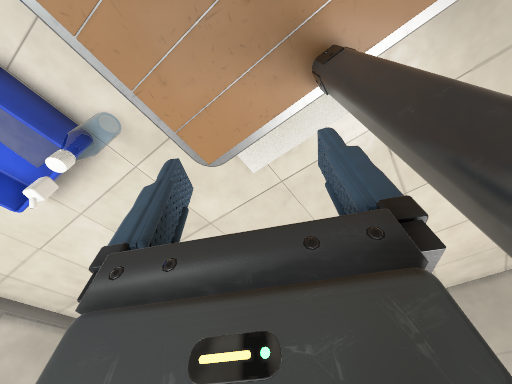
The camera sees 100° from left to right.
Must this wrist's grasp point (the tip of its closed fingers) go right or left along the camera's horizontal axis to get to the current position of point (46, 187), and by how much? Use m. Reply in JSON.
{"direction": "left", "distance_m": 0.333}

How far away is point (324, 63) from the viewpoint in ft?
0.959

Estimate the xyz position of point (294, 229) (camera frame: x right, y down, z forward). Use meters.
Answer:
(0.012, 0.012, 0.066)

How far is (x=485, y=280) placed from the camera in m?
1.094

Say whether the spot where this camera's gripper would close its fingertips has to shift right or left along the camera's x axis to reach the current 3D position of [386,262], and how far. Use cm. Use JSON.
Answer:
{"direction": "right", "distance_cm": 3.6}

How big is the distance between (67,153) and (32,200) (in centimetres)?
10.2

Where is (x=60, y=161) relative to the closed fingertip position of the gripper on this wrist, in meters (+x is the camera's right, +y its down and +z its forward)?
(-0.335, -0.031, 0.217)

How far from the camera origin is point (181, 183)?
0.144 meters

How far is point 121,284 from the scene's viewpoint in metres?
0.063

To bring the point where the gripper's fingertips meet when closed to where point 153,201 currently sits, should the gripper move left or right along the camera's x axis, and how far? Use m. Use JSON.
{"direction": "left", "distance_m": 0.050}

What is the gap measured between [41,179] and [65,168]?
0.043 m

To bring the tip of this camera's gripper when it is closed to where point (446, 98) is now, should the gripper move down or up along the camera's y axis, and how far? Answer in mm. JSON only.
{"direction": "up", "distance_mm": 36}

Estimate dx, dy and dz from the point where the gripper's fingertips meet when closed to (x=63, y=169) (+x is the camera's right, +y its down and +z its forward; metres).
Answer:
(-0.339, -0.018, 0.228)

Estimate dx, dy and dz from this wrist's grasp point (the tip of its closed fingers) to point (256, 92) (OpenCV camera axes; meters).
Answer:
(0.005, -0.146, 0.207)

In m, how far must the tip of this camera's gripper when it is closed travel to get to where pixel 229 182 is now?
0.503

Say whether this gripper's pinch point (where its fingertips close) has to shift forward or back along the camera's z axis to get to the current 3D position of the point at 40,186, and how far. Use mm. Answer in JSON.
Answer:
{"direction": "forward", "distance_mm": 182}

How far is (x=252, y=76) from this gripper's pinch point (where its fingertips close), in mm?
252

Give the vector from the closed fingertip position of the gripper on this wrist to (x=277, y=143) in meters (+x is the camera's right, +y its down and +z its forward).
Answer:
(0.061, -0.107, 0.413)

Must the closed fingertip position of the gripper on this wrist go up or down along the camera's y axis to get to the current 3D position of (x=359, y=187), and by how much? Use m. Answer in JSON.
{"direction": "down", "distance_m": 0.020}
